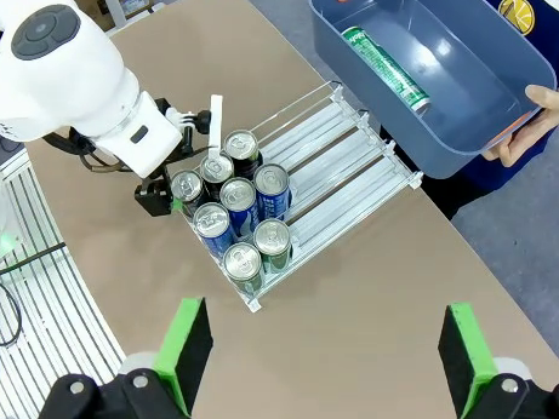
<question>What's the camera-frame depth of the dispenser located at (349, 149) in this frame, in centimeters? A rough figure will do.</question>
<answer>79 centimeters.</answer>
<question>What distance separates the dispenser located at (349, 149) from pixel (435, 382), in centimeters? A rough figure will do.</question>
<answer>44 centimeters.</answer>
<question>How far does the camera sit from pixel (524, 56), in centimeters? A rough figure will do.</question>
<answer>48 centimeters.</answer>
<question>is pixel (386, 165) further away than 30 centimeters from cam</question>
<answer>Yes.</answer>
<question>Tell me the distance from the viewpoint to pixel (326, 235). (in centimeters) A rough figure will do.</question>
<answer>74 centimeters.</answer>
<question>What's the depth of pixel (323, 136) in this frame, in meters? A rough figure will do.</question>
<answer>0.80 meters.</answer>
